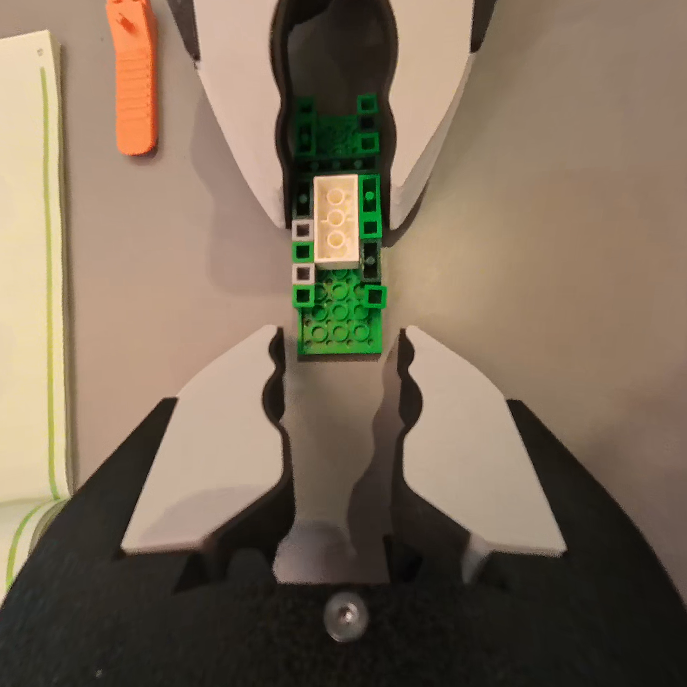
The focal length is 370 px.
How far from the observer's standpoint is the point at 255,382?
0.098 m

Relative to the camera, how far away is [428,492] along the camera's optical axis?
2.74 inches

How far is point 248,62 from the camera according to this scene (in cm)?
11.2

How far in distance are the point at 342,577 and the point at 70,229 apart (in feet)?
0.587

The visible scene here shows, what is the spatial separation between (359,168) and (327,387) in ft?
0.271

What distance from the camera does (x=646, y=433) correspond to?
0.138 m

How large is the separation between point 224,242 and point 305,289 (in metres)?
0.046

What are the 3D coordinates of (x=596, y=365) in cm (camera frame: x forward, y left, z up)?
(14.3, -9.6, -0.9)

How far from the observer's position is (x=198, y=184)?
161 mm

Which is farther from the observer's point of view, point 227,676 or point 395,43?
point 395,43

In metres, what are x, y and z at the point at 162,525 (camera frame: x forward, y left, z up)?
(0.063, 0.031, -0.031)

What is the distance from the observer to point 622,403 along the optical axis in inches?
5.52

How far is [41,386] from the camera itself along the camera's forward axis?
14.9cm

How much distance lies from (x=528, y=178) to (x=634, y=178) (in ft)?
0.136

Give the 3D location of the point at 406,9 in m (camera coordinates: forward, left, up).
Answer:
(0.104, -0.017, 0.090)

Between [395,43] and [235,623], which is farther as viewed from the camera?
[395,43]

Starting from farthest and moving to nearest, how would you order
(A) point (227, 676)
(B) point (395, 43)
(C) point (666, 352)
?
(C) point (666, 352) > (B) point (395, 43) > (A) point (227, 676)

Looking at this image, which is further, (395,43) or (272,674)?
(395,43)

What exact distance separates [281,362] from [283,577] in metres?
0.083

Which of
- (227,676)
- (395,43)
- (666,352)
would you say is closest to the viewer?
(227,676)

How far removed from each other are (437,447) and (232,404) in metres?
0.049

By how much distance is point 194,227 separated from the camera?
0.518ft

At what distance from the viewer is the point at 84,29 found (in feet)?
0.568
